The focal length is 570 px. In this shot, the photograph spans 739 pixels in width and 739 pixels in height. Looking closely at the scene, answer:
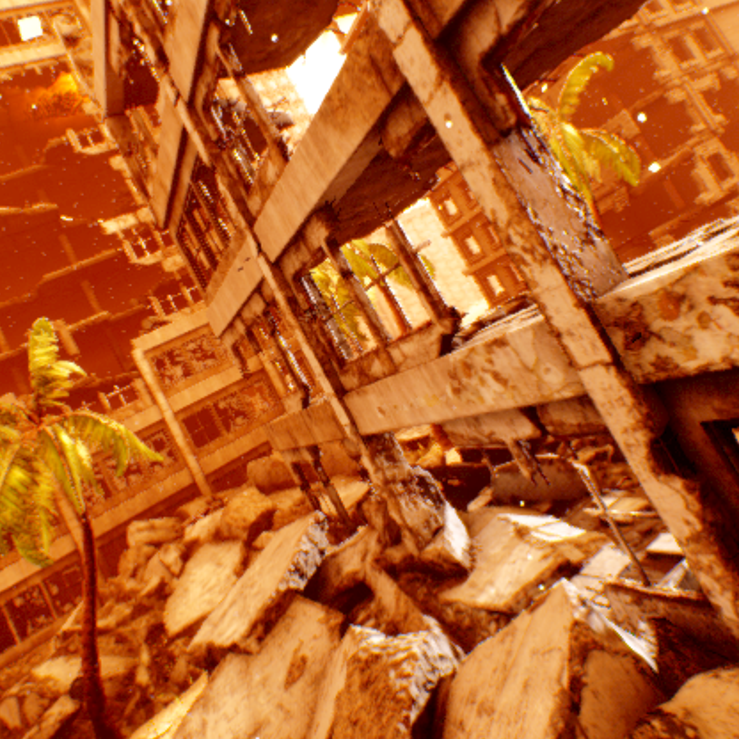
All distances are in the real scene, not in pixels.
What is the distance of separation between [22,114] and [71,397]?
1564 centimetres

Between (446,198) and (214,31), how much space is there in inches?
1374

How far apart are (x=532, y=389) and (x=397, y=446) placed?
4.02 meters

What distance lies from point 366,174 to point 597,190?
85.1ft

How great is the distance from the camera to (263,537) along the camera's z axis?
17.8 meters

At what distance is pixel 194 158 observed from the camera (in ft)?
32.0

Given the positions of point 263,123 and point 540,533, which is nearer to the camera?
point 263,123

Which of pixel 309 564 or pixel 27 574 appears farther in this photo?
pixel 27 574

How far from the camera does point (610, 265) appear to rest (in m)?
4.54

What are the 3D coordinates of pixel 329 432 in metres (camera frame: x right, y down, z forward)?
(-0.74, 1.04, 9.99)

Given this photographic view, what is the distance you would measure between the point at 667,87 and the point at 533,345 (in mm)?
30280

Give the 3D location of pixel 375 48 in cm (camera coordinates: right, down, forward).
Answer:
(5, -284, 476)

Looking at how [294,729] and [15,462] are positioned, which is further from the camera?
[15,462]

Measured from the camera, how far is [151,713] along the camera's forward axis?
1379cm

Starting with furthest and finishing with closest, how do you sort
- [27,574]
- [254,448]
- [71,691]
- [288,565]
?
[254,448], [27,574], [71,691], [288,565]

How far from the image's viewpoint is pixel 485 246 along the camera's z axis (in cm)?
3789

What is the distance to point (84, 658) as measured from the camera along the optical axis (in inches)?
454

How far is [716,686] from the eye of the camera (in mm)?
4268

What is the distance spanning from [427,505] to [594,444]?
12.6 ft

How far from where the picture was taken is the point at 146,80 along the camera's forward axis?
1257cm

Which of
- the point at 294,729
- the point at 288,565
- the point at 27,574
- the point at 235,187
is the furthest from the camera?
the point at 27,574

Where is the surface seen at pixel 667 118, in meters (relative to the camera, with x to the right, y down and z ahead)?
(17.94, -15.46, 34.98)

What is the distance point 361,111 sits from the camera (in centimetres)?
531
